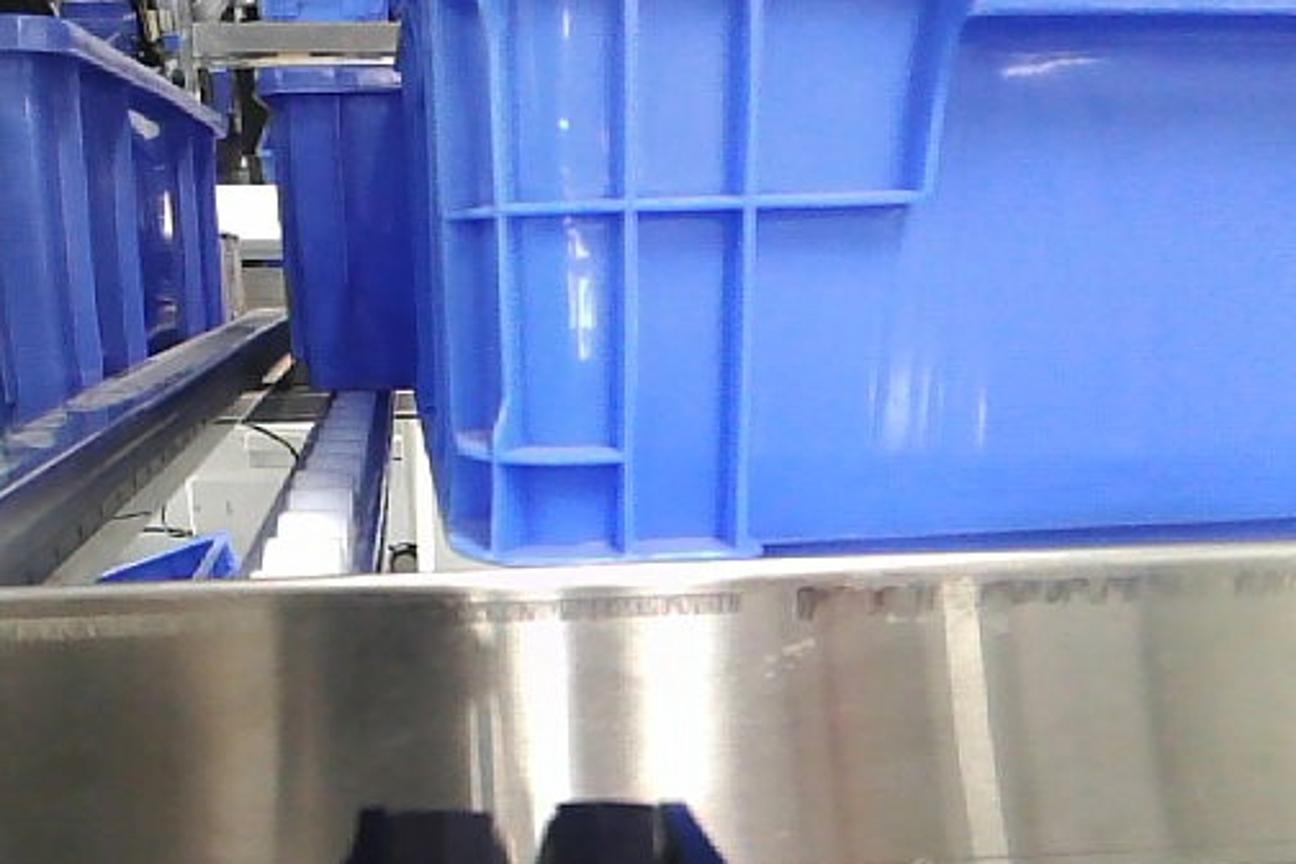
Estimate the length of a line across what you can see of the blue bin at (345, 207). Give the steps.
Physical span ≈ 17.1 cm
Edges: (326, 66), (371, 390)
Span in pixels = sqrt((371 - 326)^2 + (390 - 66)^2) = 327 px
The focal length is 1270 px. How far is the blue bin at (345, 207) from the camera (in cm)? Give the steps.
Depth = focal length * physical span / span in pixels = 1270 * 17.1 / 327 = 66.4 cm
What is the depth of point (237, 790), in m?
0.234
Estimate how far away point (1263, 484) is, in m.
0.303
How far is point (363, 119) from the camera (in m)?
0.667
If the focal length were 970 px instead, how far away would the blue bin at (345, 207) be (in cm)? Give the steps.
Depth = focal length * physical span / span in pixels = 970 * 17.1 / 327 = 50.7 cm
